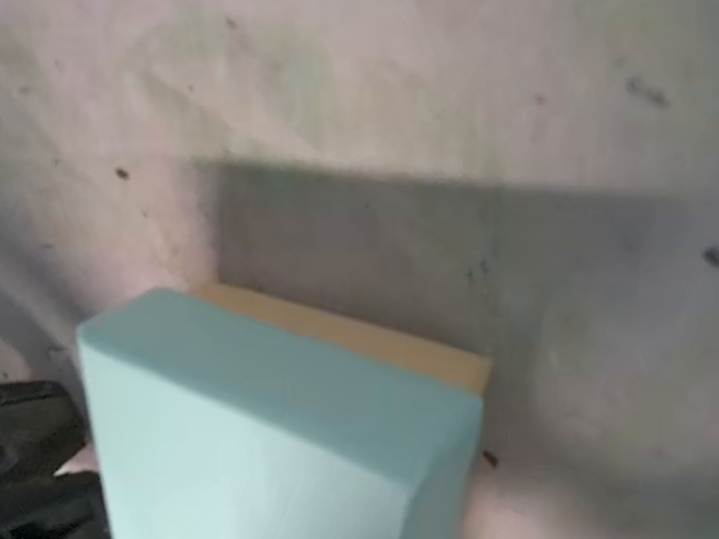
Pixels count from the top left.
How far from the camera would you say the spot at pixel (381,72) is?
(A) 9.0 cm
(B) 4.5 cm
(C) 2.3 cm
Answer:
A
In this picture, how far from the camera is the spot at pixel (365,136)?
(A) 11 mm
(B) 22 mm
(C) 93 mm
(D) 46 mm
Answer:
C
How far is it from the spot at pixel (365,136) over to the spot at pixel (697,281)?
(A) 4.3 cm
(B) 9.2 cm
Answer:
A
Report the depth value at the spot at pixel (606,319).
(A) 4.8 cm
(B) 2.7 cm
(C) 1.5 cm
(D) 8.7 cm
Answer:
D
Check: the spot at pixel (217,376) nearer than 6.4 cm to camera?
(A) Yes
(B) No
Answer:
B
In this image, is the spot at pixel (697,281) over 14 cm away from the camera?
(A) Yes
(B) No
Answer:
B
